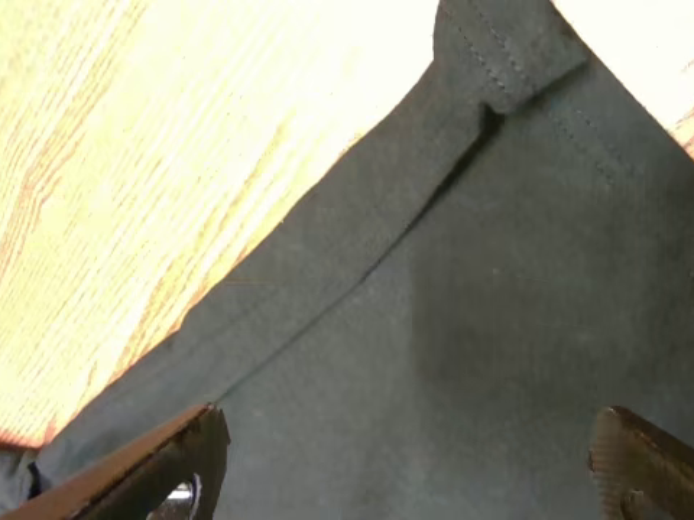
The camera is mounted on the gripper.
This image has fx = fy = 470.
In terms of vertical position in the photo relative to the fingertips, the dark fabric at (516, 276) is further up.
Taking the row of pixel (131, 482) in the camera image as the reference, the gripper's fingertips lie above it.
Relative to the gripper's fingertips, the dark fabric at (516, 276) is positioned 3.6 cm to the right, 0.1 cm up and 6.8 cm forward.
